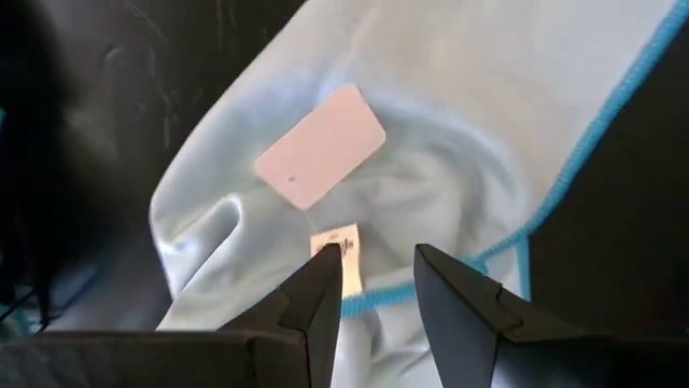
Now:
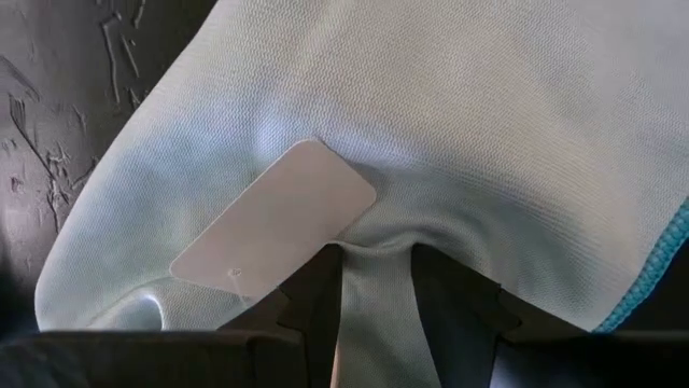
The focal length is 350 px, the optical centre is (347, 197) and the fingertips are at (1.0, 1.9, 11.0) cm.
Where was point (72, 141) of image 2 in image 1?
[182, 79]
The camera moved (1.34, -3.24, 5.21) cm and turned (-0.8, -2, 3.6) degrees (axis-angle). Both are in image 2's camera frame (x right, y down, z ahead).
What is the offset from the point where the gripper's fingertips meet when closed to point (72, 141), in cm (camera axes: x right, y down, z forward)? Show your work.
Match in image 1: (182, 79)
Lens distortion: small
With the camera's turn undone = (182, 79) rotated by (0.8, 2, -3.6) degrees = (189, 86)
Shift in x = 189 - 72 = 117 px
Pixels from centre = 189 - 347 = -158 px
Depth = (focal length * move right - pixels from centre * move ahead) / shift = (350 * 1.34 - (-158) * 5.21) / 117 = (469 - (-823.18)) / 117 = 1292.18 / 117 = 11.0 cm
Right of the camera: about -8.8 cm
Down from the camera: about -1.8 cm
Offset = (right, down, depth) - fingertips = (-8.8, -1.8, 11.0) - (1.0, 1.9, 11.0) = (-9.8, -3.7, 0.0) cm
Would the fingertips close on that exact spot? no
